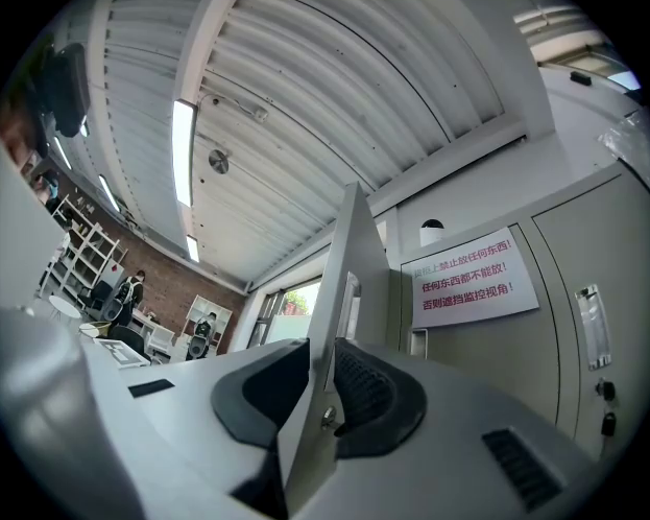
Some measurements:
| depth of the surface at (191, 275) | 12.0ft. |
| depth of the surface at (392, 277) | 1.2ft. |
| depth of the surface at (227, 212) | 6.6ft. |
